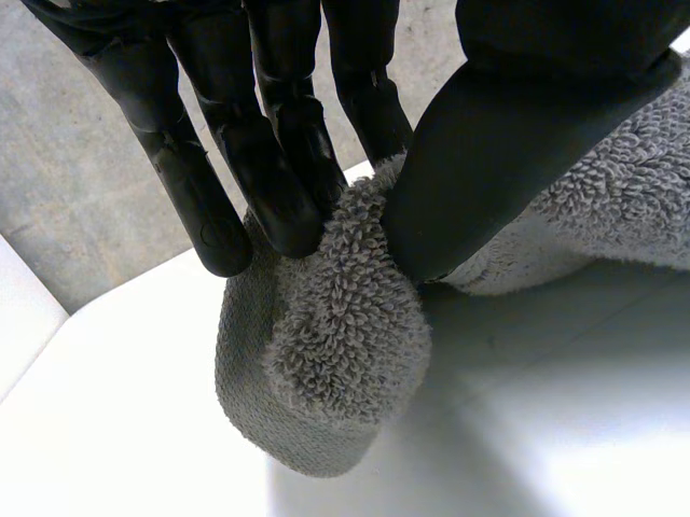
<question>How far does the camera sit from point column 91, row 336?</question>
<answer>It's about 505 mm away.</answer>
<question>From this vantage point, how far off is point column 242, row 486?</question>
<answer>200 mm from the camera.</answer>
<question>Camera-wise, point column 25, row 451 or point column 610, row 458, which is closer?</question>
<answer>Closer: point column 610, row 458</answer>
